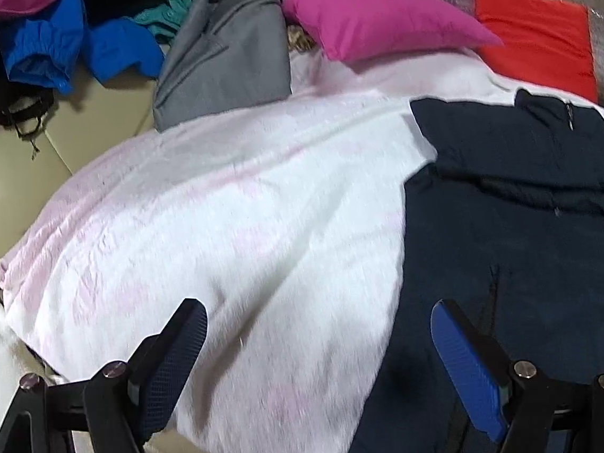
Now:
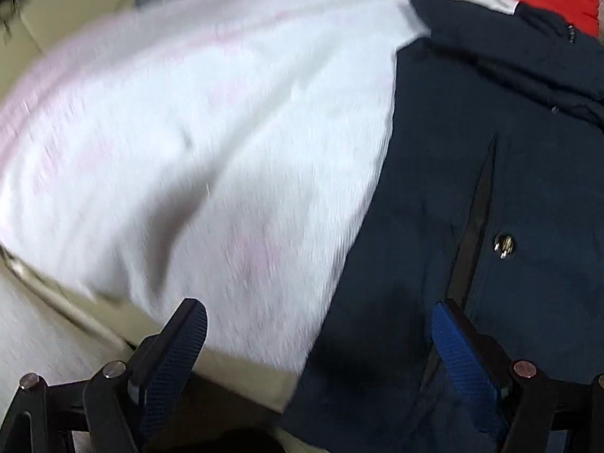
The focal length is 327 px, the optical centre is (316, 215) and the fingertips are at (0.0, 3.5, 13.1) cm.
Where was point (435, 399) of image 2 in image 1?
out of view
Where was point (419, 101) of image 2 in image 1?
[427, 241]
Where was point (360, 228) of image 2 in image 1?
[376, 377]
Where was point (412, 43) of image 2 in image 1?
[418, 172]
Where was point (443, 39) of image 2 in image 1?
[448, 163]
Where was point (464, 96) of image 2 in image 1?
[469, 226]
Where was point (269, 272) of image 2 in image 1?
[299, 415]
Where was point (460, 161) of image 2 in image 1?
[464, 302]
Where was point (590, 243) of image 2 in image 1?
[591, 353]
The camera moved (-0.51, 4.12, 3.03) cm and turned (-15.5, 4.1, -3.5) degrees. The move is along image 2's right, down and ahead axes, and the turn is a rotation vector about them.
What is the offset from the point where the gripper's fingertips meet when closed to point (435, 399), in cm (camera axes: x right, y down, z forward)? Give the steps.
In image 1: out of view, so can't triangulate
Estimated depth ≈ 12.6 cm
Right of the camera ≈ 5.4 cm
Down from the camera ≈ 8.4 cm
Offset = (right, down, depth) − fingertips = (5.4, 8.4, 12.6) − (0.0, 3.5, 13.1) = (5.4, 4.9, -0.5) cm
If I closed now, would that point be between the fingertips? no
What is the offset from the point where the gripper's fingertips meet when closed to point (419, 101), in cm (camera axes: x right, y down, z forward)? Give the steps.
In image 1: (427, 241)
Lens distortion: too large to triangulate
Estimated depth ≈ 22.2 cm
Right of the camera ≈ 7.6 cm
Down from the camera ≈ -8.4 cm
Offset = (right, down, depth) − fingertips = (7.6, -8.4, 22.2) − (0.0, 3.5, 13.1) = (7.6, -11.9, 9.1) cm
If I closed now, would that point be between the fingertips? no
